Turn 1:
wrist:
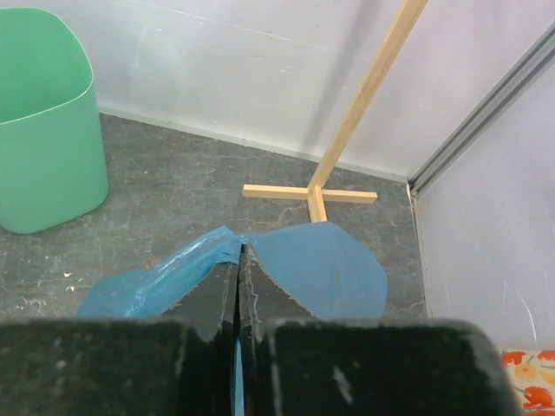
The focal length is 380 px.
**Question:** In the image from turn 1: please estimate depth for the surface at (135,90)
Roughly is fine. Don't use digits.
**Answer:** seven hundred thirty-two millimetres

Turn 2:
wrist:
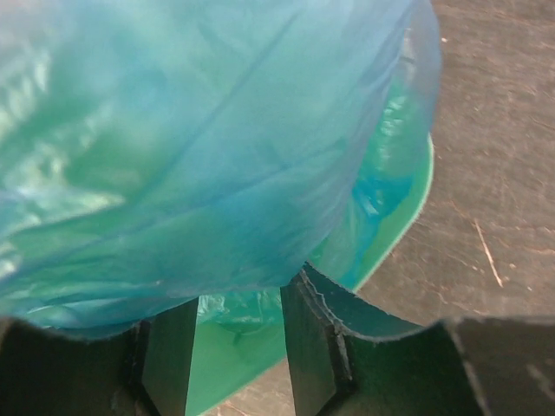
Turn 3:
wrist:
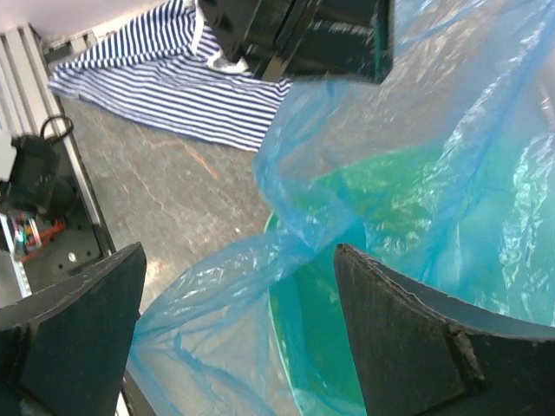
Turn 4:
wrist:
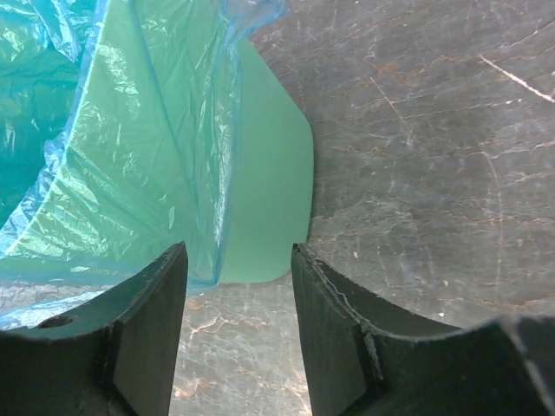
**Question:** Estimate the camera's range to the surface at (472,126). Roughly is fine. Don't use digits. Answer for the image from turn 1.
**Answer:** seven hundred thirteen millimetres

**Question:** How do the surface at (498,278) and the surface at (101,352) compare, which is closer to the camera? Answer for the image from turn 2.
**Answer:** the surface at (101,352)

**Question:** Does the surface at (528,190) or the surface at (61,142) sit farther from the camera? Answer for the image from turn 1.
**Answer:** the surface at (528,190)

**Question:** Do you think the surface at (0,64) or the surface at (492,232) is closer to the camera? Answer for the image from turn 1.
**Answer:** the surface at (0,64)

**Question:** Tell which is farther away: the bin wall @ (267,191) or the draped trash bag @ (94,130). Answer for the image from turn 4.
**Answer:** the bin wall

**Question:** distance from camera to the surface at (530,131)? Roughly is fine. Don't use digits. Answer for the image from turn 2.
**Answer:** four hundred twenty-five millimetres

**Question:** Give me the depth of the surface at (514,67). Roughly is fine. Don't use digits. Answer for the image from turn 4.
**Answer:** three hundred seventeen millimetres

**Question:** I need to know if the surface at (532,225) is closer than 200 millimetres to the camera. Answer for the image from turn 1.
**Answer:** no

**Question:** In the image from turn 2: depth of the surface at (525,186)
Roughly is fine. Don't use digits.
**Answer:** four hundred eleven millimetres

